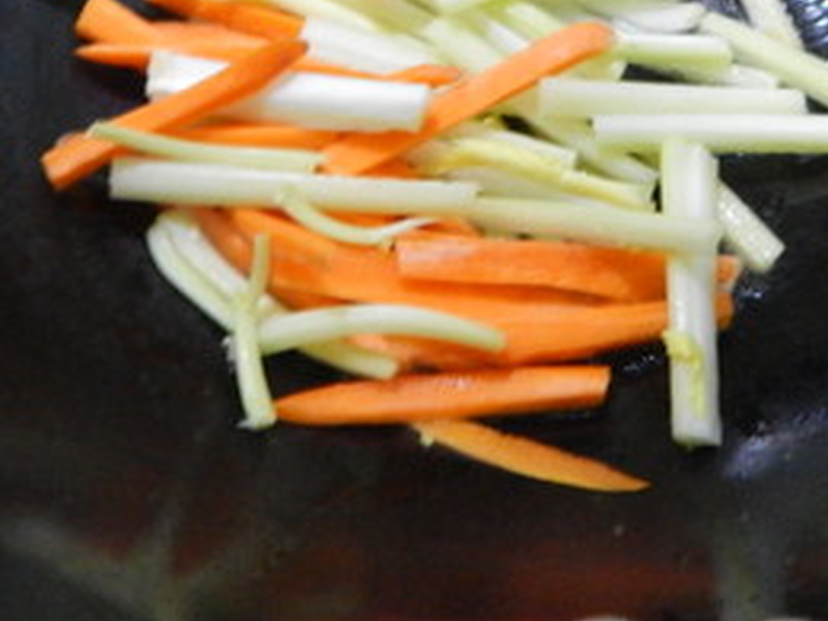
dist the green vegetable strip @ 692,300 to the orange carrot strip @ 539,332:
2.6 centimetres
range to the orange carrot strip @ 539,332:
30.5 centimetres
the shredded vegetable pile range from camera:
32.8 centimetres
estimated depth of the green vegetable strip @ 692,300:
30.5 centimetres
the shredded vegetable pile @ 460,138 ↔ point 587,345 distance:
4.5 centimetres
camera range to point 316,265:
31.2 centimetres
